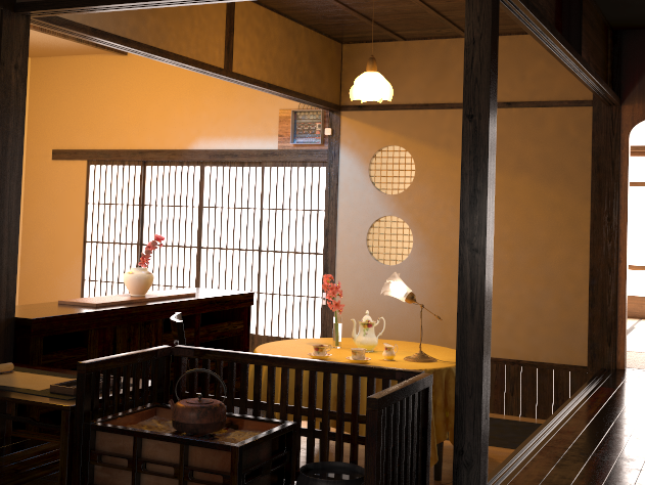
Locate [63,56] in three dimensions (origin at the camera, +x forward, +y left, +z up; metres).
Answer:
(9.15, 2.64, 1.89)

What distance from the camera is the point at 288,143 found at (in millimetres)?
8071

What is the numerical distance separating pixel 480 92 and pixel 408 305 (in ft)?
14.4

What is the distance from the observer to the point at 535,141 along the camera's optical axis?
7.15 meters

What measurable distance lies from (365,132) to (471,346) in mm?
4572

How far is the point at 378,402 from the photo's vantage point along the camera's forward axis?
9.54 feet

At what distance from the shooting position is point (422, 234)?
755 cm

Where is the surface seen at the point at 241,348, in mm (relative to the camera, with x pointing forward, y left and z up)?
(6322, 555, -724)

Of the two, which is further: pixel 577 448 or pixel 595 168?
pixel 595 168

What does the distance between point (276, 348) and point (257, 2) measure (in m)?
2.51

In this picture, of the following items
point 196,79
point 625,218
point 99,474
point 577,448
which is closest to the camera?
point 99,474

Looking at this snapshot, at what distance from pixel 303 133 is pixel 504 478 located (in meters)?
4.61

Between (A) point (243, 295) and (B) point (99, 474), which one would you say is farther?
(A) point (243, 295)

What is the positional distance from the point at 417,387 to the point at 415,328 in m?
4.37

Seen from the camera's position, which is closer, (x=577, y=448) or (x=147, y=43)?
(x=577, y=448)

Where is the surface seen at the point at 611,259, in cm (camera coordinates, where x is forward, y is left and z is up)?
(691, -221, -13)

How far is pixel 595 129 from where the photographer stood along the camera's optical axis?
6.94 meters

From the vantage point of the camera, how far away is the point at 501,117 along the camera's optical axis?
7257mm

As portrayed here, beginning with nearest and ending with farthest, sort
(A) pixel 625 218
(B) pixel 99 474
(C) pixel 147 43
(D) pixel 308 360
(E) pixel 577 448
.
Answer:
(B) pixel 99 474 → (D) pixel 308 360 → (E) pixel 577 448 → (C) pixel 147 43 → (A) pixel 625 218

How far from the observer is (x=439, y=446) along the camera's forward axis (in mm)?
5376

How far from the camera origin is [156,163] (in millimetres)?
8736

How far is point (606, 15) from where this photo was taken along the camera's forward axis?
639cm

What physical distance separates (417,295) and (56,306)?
3.41m
